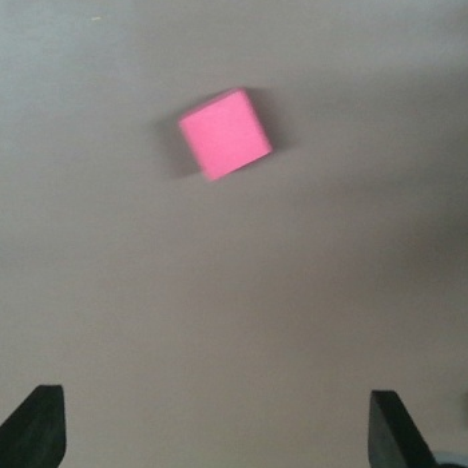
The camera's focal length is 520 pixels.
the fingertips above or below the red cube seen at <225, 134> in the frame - below
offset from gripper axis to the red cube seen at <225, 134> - left by 1.2 cm; up by 11.3 cm
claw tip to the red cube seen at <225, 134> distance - 31.4 cm
